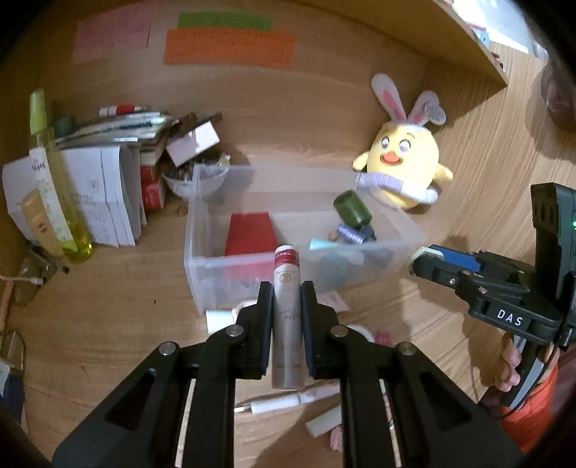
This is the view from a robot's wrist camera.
What depth does the camera see the point at (171, 357) at (cm)? Roughly is fine. Reply in plain English. -> The camera is separated from the point at (171, 357) by 6 cm.
Find the distance between the point at (443, 325) and the camera. (Unit: cm) Roughly is fine. Reply in plain English. -> The depth at the point at (443, 325) is 22 cm.
Could you figure out which of the point at (249, 284) and the point at (219, 73) is farther away? Reply in plain English. -> Of the point at (249, 284) and the point at (219, 73), the one sitting further away is the point at (219, 73).
distance from camera to the point at (427, 150) (cm)? Roughly is fine. Reply in plain English. -> The distance between the lens and the point at (427, 150) is 33 cm.
